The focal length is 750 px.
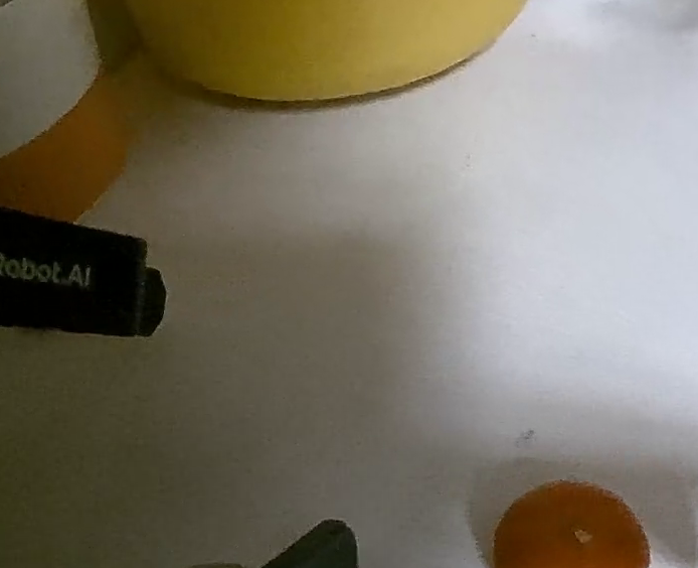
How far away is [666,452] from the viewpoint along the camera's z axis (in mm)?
176

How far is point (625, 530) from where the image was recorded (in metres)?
0.141

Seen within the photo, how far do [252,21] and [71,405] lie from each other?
132 mm

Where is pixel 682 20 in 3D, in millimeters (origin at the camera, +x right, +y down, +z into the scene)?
(152, -131, 320)

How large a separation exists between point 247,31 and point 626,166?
5.51 inches

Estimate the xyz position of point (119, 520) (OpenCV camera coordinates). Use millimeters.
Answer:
(-63, 59, 185)

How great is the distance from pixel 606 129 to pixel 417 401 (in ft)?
0.450

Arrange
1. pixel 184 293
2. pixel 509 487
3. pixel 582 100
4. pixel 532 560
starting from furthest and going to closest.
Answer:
pixel 582 100 > pixel 184 293 > pixel 509 487 > pixel 532 560

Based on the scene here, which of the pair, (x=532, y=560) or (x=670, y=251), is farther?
(x=670, y=251)

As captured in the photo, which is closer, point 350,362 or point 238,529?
point 238,529

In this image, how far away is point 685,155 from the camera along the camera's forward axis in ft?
0.832

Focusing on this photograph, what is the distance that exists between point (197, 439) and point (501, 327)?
9.1cm

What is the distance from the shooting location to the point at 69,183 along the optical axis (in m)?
0.247

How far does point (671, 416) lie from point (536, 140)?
12.2cm

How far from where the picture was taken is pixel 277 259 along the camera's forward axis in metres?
0.239

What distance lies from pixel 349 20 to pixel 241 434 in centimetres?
13.3

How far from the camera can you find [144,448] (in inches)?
7.83

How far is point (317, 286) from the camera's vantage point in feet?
0.753

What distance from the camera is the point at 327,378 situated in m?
0.207

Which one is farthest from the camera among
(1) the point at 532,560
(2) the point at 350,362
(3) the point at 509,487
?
(2) the point at 350,362

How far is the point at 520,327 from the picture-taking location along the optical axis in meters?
0.210

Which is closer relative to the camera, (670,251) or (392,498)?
(392,498)

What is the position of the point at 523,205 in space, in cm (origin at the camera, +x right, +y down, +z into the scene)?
(5.7, -2.6, 24.3)
